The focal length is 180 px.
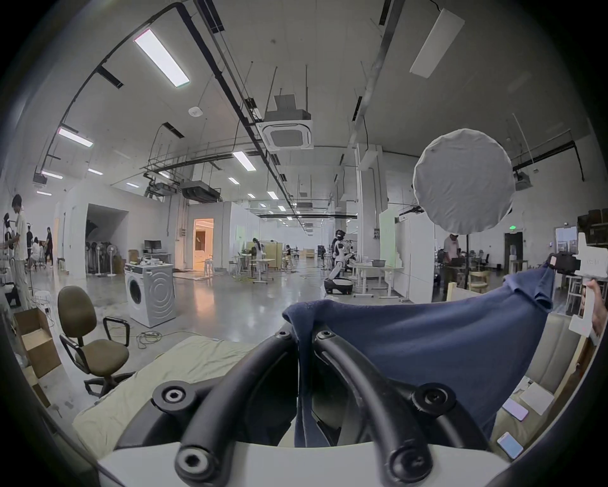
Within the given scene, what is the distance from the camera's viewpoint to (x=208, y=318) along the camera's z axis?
8.301 feet

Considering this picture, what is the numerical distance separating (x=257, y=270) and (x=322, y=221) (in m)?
3.590

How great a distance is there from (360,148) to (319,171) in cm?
258.0

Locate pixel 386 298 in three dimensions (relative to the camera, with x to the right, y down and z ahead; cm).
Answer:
(189.0, 124.3, 375.4)

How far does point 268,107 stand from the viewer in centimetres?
434.2

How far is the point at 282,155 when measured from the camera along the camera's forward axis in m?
7.146

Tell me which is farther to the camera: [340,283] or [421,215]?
[340,283]

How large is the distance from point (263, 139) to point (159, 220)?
19.866ft

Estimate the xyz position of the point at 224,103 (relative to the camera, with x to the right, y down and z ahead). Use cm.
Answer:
(-229.5, -404.0, 381.8)

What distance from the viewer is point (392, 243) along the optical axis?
12.853 ft

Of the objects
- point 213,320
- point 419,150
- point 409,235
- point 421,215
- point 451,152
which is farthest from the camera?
point 419,150

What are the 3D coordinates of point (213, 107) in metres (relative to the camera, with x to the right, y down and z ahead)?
(-2.697, -4.056, 3.891)

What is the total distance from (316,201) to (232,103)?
20.305 feet

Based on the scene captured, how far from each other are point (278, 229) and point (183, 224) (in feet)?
13.747

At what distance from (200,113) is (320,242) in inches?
262.51

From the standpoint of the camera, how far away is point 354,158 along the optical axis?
6574 mm

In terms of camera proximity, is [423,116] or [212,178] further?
[212,178]

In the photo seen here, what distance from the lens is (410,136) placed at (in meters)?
4.942

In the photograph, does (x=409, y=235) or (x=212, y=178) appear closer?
(x=409, y=235)

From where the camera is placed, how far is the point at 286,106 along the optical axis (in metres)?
4.194

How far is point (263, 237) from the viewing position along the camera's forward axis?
762.2 cm

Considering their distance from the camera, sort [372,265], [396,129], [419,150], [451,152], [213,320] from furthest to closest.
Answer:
[419,150] > [396,129] > [372,265] > [213,320] > [451,152]

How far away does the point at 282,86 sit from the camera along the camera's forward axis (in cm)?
352.7
